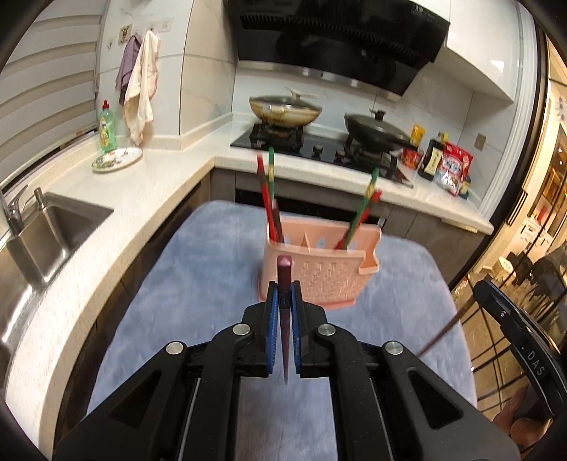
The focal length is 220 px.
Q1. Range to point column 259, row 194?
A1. 78.8 cm

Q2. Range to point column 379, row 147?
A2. 82.3 cm

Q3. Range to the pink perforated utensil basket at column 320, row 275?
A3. 31.2 cm

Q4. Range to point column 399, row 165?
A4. 102.4 cm

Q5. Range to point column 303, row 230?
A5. 33.5 cm

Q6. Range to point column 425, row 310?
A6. 39.6 cm

